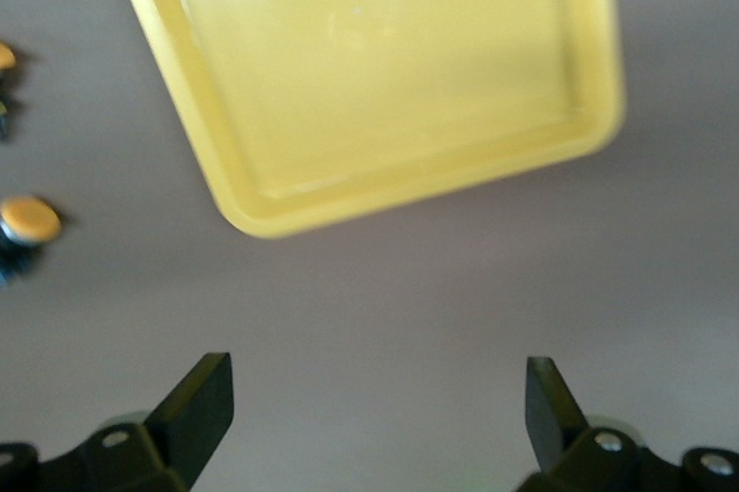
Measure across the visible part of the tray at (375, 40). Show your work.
Real size ≈ 35.0 cm
Edges: (157, 60), (616, 17)
Apparent size = √((616 − 157)² + (60 − 17)²) = 461 px
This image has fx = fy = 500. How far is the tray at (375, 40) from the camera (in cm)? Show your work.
Distance = focal length × real size ÷ apparent size = 500 × 35.0 ÷ 461 = 38.0 cm
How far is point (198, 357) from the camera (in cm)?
48.0
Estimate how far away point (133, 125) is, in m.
0.40
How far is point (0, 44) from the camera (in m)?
0.36
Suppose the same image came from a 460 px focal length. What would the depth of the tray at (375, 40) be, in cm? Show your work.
Distance = focal length × real size ÷ apparent size = 460 × 35.0 ÷ 461 = 34.9 cm
